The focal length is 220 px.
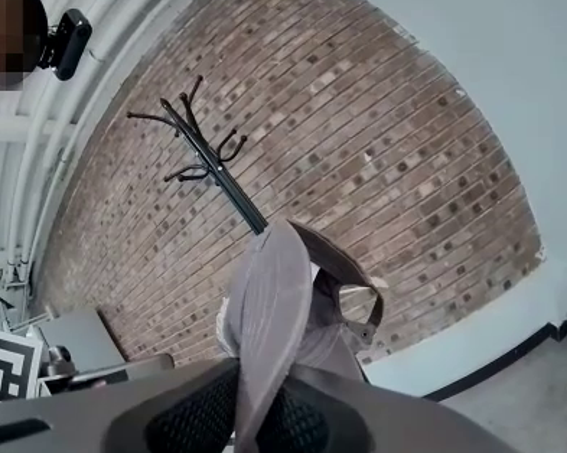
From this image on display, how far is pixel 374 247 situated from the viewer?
0.898 m

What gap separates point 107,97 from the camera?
3.870 ft

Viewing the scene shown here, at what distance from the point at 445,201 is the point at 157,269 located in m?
1.516

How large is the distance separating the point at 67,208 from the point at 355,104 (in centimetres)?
237.9

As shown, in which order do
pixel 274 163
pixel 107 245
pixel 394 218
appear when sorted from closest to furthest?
pixel 394 218 < pixel 274 163 < pixel 107 245

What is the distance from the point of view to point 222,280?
3.525 ft

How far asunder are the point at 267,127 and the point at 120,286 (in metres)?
1.471

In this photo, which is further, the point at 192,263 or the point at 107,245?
the point at 107,245

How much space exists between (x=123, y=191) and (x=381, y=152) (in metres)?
1.496

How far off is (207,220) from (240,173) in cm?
29.2

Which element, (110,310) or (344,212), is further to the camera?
(110,310)

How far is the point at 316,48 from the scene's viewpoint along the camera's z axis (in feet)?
2.881

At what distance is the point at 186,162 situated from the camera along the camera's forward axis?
42.45 inches

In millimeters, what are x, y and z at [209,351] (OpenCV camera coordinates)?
(-427, 752, 1139)

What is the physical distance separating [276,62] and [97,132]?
1.421 meters

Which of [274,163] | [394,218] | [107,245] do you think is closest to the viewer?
[394,218]

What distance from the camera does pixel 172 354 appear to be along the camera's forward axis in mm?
1222

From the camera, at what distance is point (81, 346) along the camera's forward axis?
1073 mm

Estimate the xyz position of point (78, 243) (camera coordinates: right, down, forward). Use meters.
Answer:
(-1.784, 0.114, 1.421)

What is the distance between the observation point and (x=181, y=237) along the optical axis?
3.674 feet

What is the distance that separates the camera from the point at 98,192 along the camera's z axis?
1.292m

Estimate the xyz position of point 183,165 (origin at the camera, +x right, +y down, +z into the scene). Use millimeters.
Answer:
(-526, -339, 1083)

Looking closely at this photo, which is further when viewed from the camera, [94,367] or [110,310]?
[110,310]
